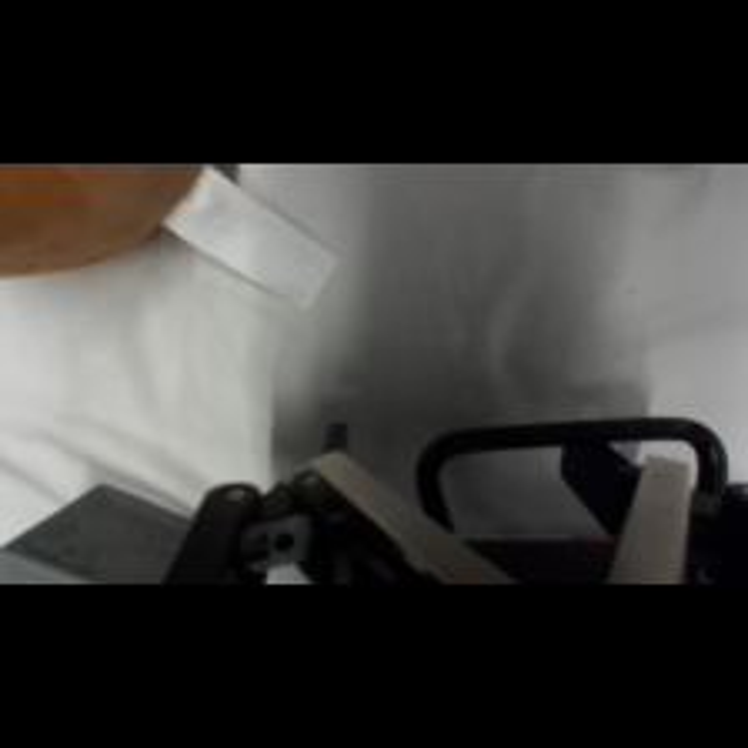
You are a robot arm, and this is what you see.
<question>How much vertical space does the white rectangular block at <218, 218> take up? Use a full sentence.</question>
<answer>As it sits, the white rectangular block at <218, 218> is 2.4 cm tall.</answer>
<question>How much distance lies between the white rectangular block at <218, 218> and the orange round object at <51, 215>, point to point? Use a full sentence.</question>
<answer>Between the white rectangular block at <218, 218> and the orange round object at <51, 215>, the distance is 5.1 cm.</answer>
